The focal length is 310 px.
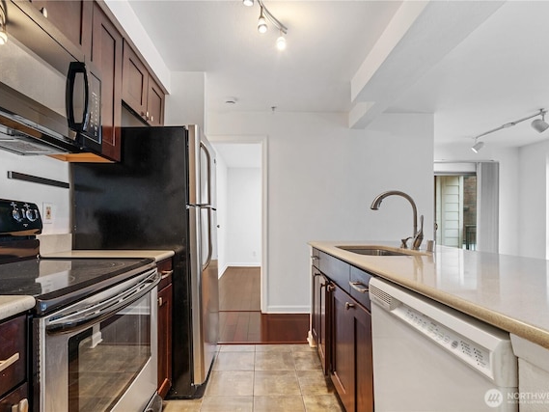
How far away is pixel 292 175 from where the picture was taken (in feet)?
12.2

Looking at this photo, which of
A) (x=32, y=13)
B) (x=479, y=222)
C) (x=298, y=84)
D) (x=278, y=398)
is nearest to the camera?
(x=32, y=13)

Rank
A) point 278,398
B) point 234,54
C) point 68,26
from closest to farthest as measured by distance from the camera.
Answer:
point 68,26, point 278,398, point 234,54

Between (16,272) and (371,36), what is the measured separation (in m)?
2.34

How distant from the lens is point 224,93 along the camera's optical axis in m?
3.13

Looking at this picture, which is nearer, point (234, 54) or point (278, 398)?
point (278, 398)

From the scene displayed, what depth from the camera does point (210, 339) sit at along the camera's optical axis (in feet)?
7.11

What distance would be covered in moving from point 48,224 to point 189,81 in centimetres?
166

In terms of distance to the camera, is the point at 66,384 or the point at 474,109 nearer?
the point at 66,384

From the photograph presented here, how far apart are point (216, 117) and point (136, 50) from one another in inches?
67.8

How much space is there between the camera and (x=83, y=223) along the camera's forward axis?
1803mm

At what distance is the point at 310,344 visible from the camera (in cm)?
259

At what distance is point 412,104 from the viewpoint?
3.54 meters

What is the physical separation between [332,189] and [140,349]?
2836 mm

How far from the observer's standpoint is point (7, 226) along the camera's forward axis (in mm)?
1264

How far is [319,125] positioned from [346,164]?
566mm

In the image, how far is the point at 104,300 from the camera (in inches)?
40.0

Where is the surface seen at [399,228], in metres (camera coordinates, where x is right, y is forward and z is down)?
(1.51, 3.82, 0.27)

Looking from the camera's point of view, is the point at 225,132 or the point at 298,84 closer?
the point at 298,84

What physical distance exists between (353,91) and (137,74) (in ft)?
5.87

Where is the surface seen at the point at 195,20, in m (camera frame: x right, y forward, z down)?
(-0.50, 1.95, -1.17)

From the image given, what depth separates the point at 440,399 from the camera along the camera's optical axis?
763mm

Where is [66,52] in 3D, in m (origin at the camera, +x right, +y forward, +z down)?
(-0.83, 1.20, -0.61)
